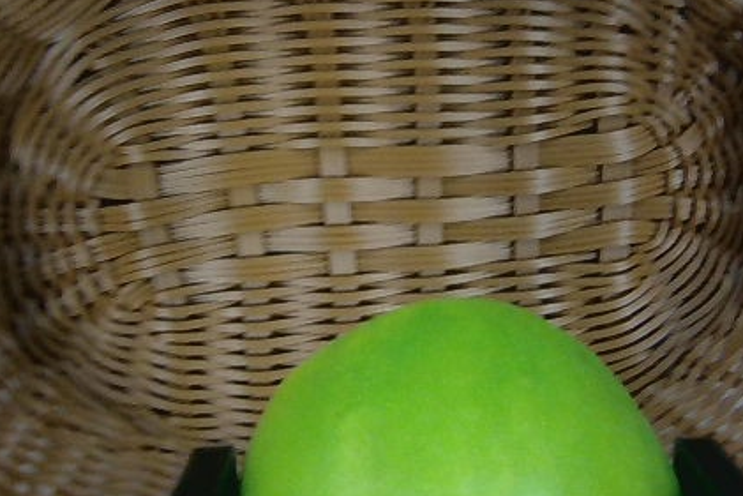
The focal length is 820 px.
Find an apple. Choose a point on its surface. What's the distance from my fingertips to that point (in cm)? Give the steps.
Where the fingertips would meet: at (450, 470), depth ≈ 16.0 cm
Apple: at (454, 452), depth ≈ 13.7 cm
Forward = object depth − fingertip depth = 13.7 − 16.0 = -2.3 cm
Right of the fingertips ≈ -0.1 cm
Down from the fingertips ≈ -1.1 cm
Total distance = √(forward² + right² + down²) = √((-2.3)² + (-0.1)² + (-1.1)²) = 2.6 cm
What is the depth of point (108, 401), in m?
0.28
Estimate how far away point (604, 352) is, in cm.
30.3
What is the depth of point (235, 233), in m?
0.28
